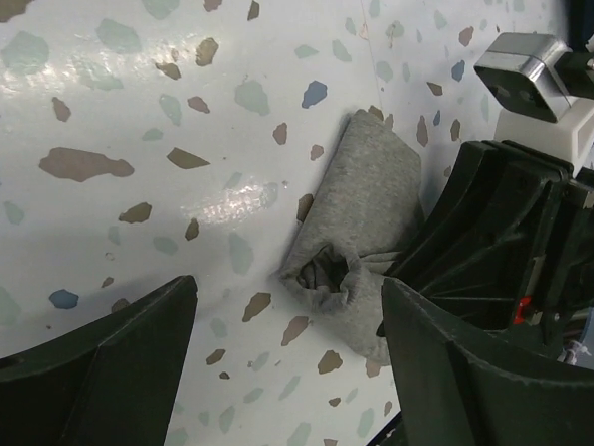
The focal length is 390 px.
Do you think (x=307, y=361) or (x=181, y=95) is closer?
(x=181, y=95)

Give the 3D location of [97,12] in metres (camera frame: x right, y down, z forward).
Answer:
(-0.074, -0.078, 0.145)

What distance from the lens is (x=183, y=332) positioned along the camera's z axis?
0.13 metres

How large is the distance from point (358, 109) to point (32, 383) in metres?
0.20

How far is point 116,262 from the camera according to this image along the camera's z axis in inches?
6.33

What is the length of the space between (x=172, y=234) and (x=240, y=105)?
0.219 feet

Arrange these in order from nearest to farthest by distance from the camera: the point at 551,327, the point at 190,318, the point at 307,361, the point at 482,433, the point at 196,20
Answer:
the point at 482,433 < the point at 190,318 < the point at 196,20 < the point at 307,361 < the point at 551,327

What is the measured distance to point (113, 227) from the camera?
0.519 feet

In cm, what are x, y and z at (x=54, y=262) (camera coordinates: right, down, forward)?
(-9.1, 1.5, 14.8)

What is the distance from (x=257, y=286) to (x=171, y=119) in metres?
0.09

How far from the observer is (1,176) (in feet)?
0.45

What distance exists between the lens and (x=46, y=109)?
141 millimetres

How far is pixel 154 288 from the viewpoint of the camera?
0.17 m

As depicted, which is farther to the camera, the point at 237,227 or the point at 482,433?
the point at 237,227

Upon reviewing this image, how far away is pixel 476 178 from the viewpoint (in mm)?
221

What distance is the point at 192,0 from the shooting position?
16.4cm

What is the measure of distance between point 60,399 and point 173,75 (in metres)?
0.13

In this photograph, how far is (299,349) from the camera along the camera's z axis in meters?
0.22

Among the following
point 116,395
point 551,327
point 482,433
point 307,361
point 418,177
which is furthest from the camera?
point 551,327

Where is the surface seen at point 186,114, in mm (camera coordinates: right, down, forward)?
(-47, -47, 169)

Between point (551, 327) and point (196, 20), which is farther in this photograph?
point (551, 327)

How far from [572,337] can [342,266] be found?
0.43m

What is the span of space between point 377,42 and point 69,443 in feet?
0.76
